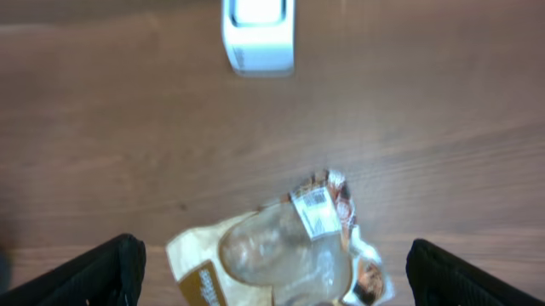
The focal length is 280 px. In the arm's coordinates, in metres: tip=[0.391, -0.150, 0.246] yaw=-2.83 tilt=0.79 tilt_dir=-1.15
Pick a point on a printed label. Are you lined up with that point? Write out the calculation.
Printed label: pixel (315, 206)
Where the gripper would land if it went straight down: (292, 249)
Offset right in the picture ≈ 0.025 m
Offset up in the picture ≈ 0.045 m
Picture right, in the arm's axes = (cos(yaw), sin(yaw)) = (cos(-2.83), sin(-2.83)) = (-0.952, -0.307)
Picture up, in the arm's axes = (-sin(yaw), cos(yaw)) = (0.307, -0.952)
Move = offset right × picture right + offset up × picture up = 0.025 × (-0.952, -0.307) + 0.045 × (0.307, -0.952) = (-0.010, -0.051) m
New position = tip + move = (0.391, -0.150) + (-0.010, -0.051) = (0.381, -0.201) m
Length of the move = √((-0.010)² + (-0.051)²) = 0.052 m
Lined up (within 0.02 m)? 0.052 ≥ 0.02, so no
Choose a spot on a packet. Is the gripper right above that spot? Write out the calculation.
Packet: pixel (284, 256)
Where the gripper would land if it went straight down: (292, 249)
Offset right in the picture ≈ -0.007 m
Offset up in the picture ≈ -0.006 m
Picture right, in the arm's axes = (cos(yaw), sin(yaw)) = (cos(-2.83), sin(-2.83)) = (-0.952, -0.307)
Picture up, in the arm's axes = (-sin(yaw), cos(yaw)) = (0.307, -0.952)
Move = offset right × picture right + offset up × picture up = -0.007 × (-0.952, -0.307) + (-0.006) × (0.307, -0.952) = (0.005, 0.008) m
New position = tip + move = (0.391, -0.150) + (0.005, 0.008) = (0.396, -0.142) m
Length of the move = √(0.005² + 0.008²) = 0.009 m
Lined up (within 0.02 m)? 0.009 < 0.02, so yes
